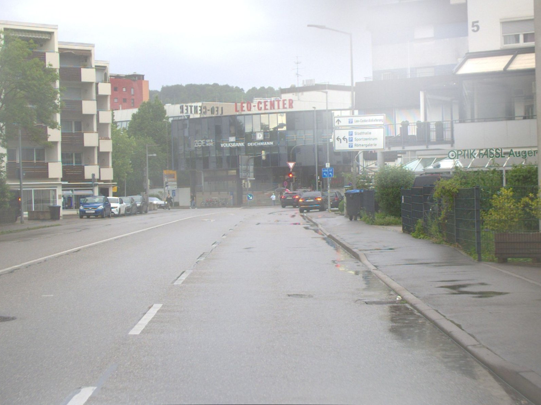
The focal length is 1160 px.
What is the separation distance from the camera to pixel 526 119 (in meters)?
52.2

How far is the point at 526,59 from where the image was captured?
5315 cm

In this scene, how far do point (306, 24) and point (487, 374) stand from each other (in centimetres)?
4173

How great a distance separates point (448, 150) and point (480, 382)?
53.4m

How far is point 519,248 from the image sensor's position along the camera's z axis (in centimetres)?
2122

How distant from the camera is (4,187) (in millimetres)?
56114

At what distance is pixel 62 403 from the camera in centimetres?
806

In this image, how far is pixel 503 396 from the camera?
8.30 meters

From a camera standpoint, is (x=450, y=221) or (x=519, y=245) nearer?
(x=519, y=245)

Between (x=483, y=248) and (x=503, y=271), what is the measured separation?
3130 millimetres

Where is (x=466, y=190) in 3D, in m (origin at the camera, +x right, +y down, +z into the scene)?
(4.01, -0.24, 23.84)

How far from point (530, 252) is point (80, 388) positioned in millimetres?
14002

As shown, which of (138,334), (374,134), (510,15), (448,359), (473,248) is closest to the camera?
(448,359)

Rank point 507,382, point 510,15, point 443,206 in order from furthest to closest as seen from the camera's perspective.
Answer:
1. point 510,15
2. point 443,206
3. point 507,382

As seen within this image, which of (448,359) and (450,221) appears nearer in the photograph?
(448,359)

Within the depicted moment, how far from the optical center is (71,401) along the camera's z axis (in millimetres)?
8111

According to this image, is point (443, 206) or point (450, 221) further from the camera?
point (443, 206)

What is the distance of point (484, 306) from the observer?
1360 centimetres

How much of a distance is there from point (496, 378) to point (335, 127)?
137 ft

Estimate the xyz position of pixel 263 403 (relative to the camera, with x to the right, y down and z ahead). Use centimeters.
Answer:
(-5, 138, 801)

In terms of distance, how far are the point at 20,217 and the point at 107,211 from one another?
19058 mm

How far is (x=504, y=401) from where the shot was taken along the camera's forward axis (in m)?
8.12

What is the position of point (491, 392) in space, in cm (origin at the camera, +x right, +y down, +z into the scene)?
(165, 140, 866)
